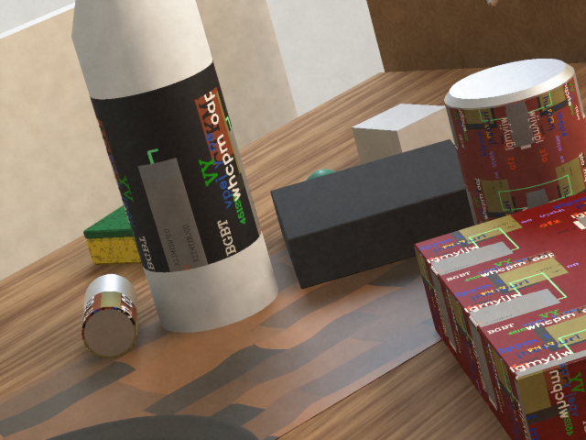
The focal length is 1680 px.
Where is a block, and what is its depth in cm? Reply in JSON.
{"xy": [401, 131], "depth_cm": 118.6}
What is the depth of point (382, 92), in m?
1.438
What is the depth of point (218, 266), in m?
0.994
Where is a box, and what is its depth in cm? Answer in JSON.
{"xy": [372, 213], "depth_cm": 102.3}
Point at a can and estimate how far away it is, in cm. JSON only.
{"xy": [518, 136], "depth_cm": 90.8}
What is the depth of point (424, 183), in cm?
105.1
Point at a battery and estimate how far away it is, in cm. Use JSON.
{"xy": [110, 316], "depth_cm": 99.4}
